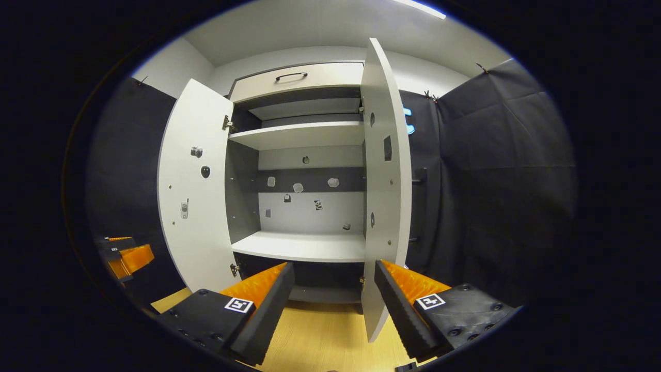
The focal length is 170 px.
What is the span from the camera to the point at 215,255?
0.388 metres

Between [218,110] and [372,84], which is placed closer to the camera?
[372,84]

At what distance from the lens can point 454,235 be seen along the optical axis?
758 millimetres

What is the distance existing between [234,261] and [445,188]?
1.195 m

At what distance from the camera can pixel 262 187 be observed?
732mm

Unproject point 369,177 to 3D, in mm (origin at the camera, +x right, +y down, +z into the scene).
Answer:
(93, -35, 398)

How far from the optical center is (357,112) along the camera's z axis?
692mm

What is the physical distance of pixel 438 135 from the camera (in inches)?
36.33

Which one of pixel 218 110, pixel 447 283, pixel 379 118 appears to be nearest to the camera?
pixel 379 118

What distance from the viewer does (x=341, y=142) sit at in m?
0.662

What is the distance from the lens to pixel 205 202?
384mm

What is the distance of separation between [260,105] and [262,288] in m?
0.691

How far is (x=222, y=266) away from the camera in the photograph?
40.5 cm

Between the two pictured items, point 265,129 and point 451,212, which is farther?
point 451,212

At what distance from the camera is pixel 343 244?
0.573m

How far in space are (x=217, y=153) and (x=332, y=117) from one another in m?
0.543

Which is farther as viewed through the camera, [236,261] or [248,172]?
[248,172]

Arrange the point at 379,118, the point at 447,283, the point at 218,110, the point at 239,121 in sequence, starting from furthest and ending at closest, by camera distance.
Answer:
1. the point at 447,283
2. the point at 239,121
3. the point at 218,110
4. the point at 379,118

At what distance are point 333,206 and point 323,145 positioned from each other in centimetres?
30.8

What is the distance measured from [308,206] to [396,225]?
560mm

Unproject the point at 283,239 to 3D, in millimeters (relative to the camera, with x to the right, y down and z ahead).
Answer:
(-192, 224, 616)

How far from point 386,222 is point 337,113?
0.662m

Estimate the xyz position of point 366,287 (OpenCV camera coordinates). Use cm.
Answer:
(9.3, 29.5, 36.7)
